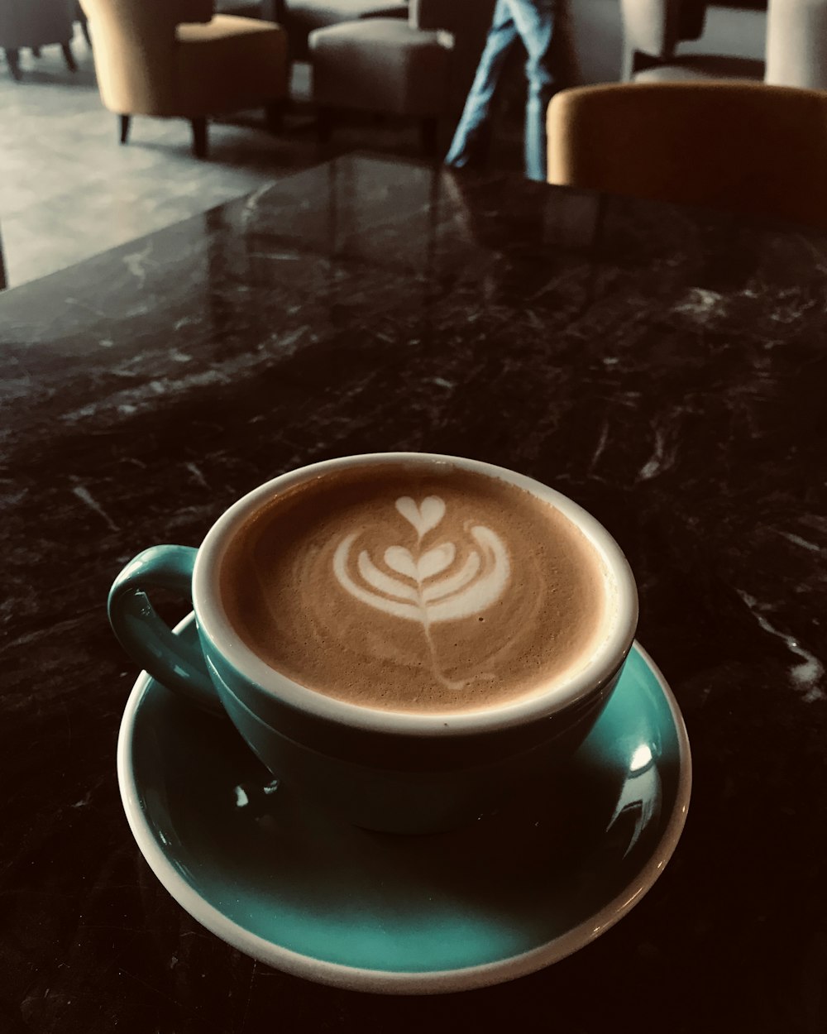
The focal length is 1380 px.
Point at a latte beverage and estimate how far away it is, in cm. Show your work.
Position in the image: (414, 586)
Edges: (219, 571), (607, 605)
Apparent size = sqrt((607 - 219)^2 + (605 - 571)^2) = 389 px
Actual size ≈ 10.1 cm
Distance from the camera = focal length * actual size / apparent size = 1380 * 10.1 / 389 = 35.8 cm
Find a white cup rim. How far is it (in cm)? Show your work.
Position in the image: (409, 719)
Edges: (193, 598), (633, 635)
Apparent size = sqrt((633 - 193)^2 + (635 - 598)^2) = 442 px
Actual size ≈ 10.5 cm
Distance from the camera = focal length * actual size / apparent size = 1380 * 10.5 / 442 = 32.8 cm
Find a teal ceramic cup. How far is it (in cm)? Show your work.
Position in the image: (360, 734)
Edges: (112, 627), (588, 730)
Apparent size = sqrt((588 - 112)^2 + (730 - 627)^2) = 487 px
Actual size ≈ 11.4 cm
Distance from the camera = focal length * actual size / apparent size = 1380 * 11.4 / 487 = 32.3 cm
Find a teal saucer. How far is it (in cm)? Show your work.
Position in the image: (408, 880)
Edges: (143, 851), (672, 851)
Apparent size = 672 - 143 = 529 px
Actual size ≈ 12.7 cm
Distance from the camera = focal length * actual size / apparent size = 1380 * 12.7 / 529 = 33.1 cm
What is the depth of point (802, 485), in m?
0.491
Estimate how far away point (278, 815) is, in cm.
34.7
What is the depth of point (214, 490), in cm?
46.8
